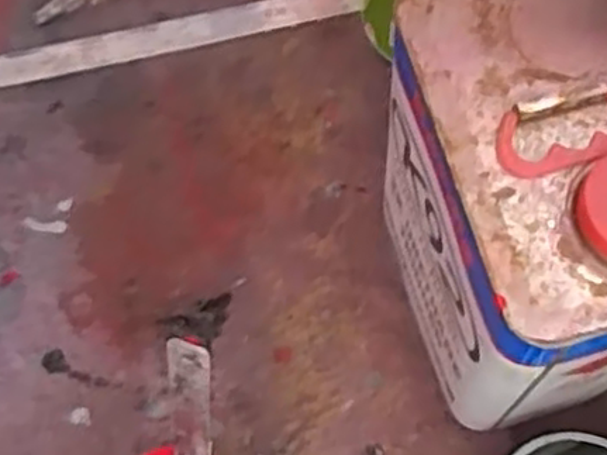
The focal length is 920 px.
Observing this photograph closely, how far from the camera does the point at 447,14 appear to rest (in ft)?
1.272

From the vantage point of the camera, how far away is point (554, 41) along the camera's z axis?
381 mm

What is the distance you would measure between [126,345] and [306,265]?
12.4 cm

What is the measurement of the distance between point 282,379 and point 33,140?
24.8cm

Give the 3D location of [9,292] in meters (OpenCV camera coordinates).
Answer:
(-0.191, 0.040, 0.622)

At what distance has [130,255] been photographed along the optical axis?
618 millimetres

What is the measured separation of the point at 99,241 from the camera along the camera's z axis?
2.054 feet

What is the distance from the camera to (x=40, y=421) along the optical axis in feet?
1.940

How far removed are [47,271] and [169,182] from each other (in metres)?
0.098

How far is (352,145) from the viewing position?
0.643 meters

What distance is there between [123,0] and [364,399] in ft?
1.126

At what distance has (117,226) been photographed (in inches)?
24.73

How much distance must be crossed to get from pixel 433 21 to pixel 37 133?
1.205 ft

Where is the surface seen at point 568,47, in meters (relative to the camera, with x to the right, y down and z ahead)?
(0.113, -0.077, 0.379)

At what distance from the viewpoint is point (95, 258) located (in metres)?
0.622

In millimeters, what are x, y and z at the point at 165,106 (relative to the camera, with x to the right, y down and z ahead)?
(-97, -88, 657)

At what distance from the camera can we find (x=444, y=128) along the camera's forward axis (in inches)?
14.48
